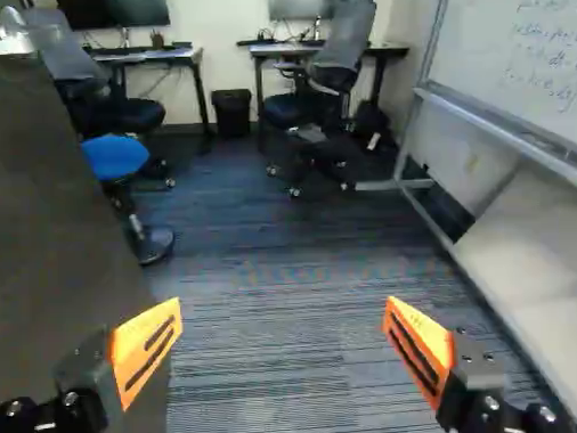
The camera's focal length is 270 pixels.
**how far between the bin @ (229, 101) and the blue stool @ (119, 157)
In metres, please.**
1.667

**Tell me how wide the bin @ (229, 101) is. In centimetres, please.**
30.9

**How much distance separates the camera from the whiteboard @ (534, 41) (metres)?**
0.822

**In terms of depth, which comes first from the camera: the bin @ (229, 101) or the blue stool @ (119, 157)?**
blue stool

